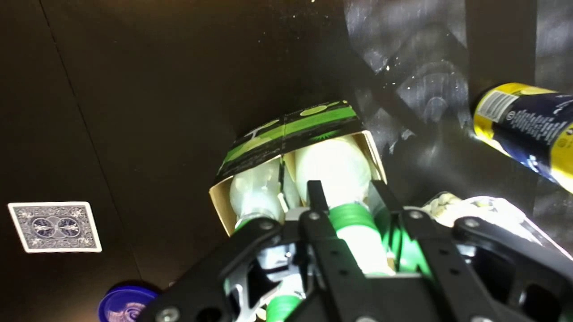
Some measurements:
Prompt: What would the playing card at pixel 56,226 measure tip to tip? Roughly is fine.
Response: about 0.09 metres

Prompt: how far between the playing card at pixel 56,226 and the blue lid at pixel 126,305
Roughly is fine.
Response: about 0.12 metres

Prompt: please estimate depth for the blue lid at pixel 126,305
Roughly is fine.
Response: about 0.40 metres

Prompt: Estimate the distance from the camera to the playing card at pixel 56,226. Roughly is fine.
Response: about 0.37 metres

